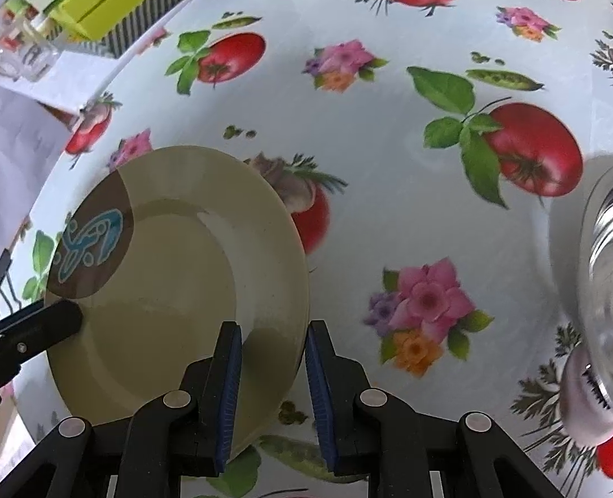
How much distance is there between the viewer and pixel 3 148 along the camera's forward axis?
70.6cm

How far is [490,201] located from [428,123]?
60 mm

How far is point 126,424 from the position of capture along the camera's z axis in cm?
6.8

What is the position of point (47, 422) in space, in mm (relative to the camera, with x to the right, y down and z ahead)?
(-194, 137, 187)

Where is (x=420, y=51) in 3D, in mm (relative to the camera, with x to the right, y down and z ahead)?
(85, -139, 211)

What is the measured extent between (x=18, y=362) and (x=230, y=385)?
114 mm

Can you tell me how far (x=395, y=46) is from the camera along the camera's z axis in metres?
0.22

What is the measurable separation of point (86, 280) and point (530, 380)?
226 millimetres

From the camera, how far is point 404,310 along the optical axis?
0.16 metres

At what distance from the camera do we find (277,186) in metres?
0.20

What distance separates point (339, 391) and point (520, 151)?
0.17 m

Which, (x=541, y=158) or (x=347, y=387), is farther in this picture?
(x=541, y=158)

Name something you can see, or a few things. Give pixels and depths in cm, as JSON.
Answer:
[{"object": "plate", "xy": [178, 275], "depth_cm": 14.7}]

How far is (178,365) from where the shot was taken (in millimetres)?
135

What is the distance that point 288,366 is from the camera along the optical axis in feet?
0.39

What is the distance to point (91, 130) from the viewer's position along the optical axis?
28.6 centimetres

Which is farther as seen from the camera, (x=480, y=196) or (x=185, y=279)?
(x=480, y=196)

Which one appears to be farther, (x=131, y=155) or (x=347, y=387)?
(x=131, y=155)
